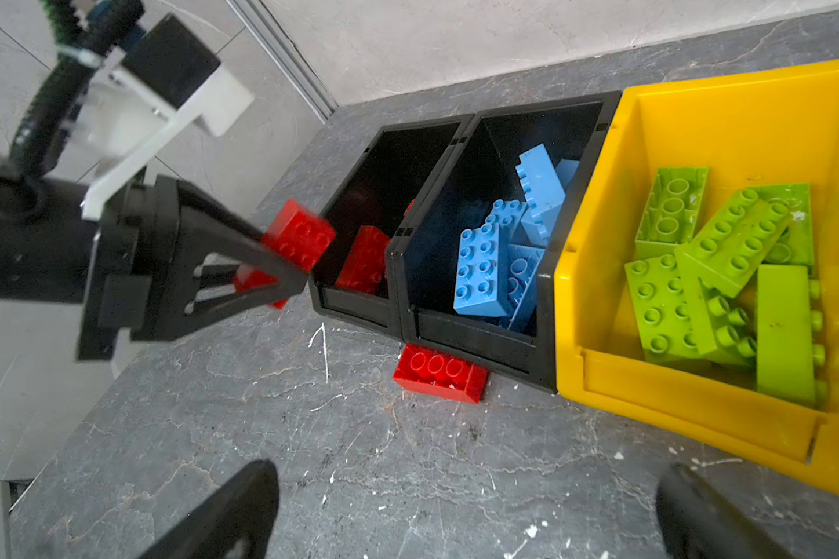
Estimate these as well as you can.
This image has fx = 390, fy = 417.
**Comparing the yellow bin at <800, 123> with the stud-up blue brick at <483, 246>, is it an error to call the yellow bin at <800, 123> the smaller one?**
yes

**Placing ten identical items end to end, which would make the shorter row: ten of the stud-up blue brick at <483, 246> or the yellow bin at <800, 123>?**
the stud-up blue brick

